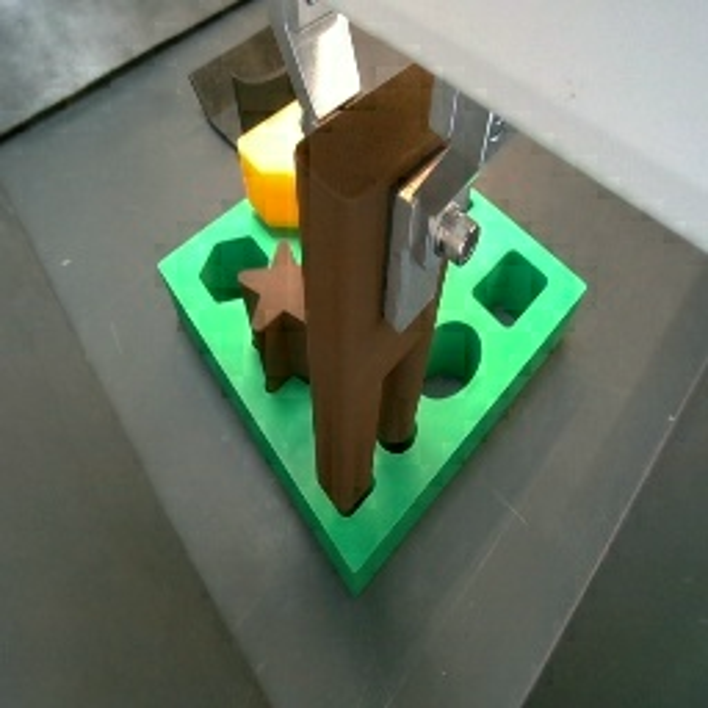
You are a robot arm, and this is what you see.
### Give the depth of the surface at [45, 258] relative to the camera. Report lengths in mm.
408 millimetres

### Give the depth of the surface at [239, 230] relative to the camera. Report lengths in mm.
345 millimetres

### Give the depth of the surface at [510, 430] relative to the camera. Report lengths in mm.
320 millimetres

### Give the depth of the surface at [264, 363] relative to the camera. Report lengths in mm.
260 millimetres

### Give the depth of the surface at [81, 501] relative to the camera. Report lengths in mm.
259 millimetres

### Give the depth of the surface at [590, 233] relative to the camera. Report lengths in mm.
404 millimetres

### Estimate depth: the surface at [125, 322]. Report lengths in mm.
373 millimetres

